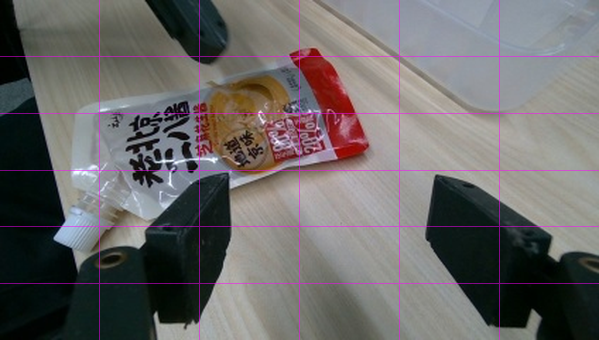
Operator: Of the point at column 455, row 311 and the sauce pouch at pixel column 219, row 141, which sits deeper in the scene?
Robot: the sauce pouch at pixel column 219, row 141
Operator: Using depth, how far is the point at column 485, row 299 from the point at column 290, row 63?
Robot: ~175 millimetres
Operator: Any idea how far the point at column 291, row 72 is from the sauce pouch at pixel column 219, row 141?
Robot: ~66 millimetres
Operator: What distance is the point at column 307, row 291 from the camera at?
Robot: ~141 millimetres
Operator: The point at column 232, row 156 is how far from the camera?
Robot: ~164 millimetres
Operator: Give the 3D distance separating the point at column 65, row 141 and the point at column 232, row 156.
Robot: ~130 millimetres
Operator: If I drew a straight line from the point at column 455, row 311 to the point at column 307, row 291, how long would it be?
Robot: ~64 millimetres
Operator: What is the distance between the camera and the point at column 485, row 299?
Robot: ~73 millimetres
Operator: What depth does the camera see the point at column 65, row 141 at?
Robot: ~206 millimetres
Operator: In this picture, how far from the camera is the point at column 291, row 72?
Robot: ~194 millimetres
